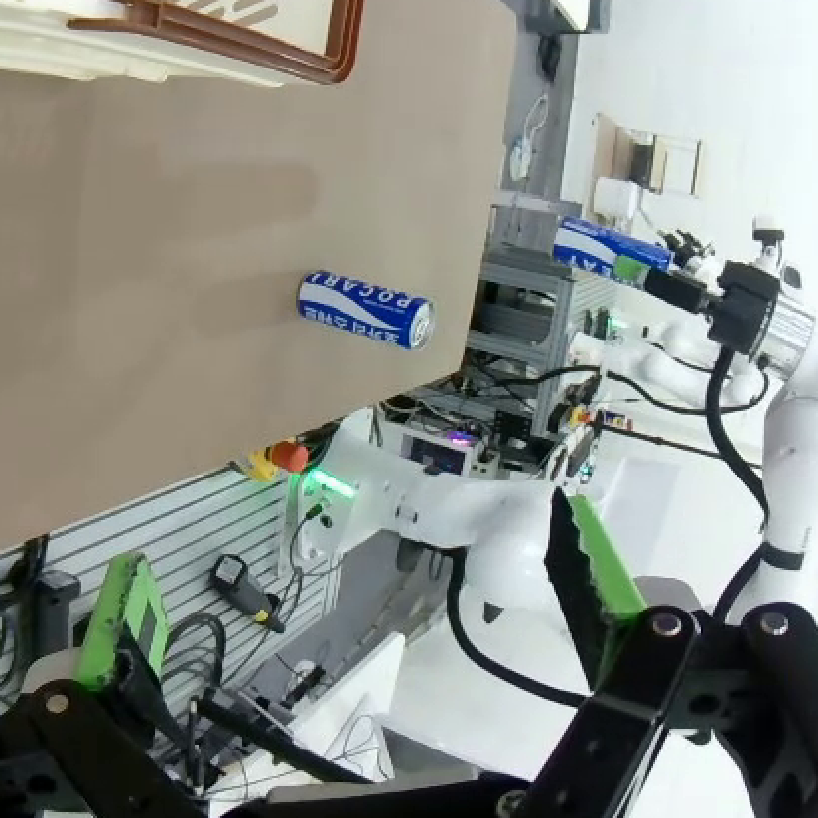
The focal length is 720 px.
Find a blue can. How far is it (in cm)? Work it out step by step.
Location: (380, 312)
Opposite edges: (298, 291), (434, 328)
Span in pixels = √((434 − 298)² + (328 − 291)²) = 141 px
Actual span ≈ 14.1 cm
Distance from the camera = focal length × actual span ÷ span in pixels = 720 × 14.1 ÷ 141 = 72.0 cm
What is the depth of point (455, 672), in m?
3.791
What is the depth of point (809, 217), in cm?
356.7
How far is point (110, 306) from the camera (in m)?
0.522
